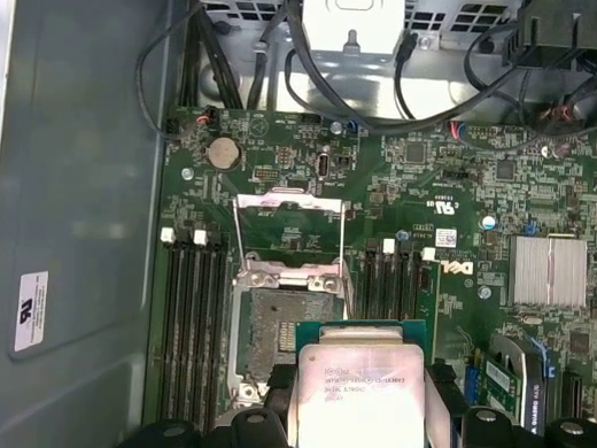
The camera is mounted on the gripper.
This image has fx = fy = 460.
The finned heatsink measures 1.9 inches across.
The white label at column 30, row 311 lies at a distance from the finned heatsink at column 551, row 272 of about 10.7 inches.
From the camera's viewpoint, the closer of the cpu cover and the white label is the white label.
